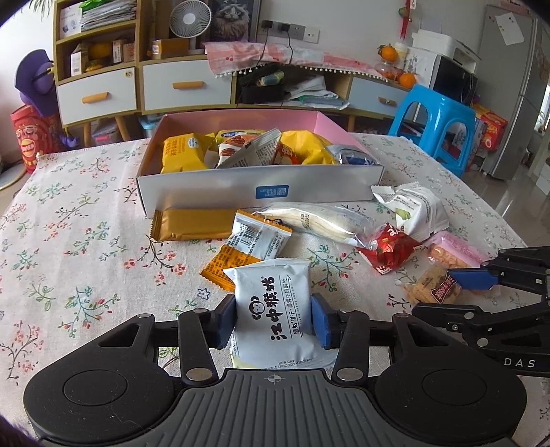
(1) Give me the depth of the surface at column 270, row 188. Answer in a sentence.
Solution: I'd estimate 0.238m.
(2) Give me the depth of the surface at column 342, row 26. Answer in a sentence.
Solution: I'd estimate 1.010m.
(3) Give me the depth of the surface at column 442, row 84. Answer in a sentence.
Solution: I'd estimate 1.040m.
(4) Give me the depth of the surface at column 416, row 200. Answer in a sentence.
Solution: I'd estimate 0.226m.
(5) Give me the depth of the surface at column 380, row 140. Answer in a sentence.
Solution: I'd estimate 0.474m.
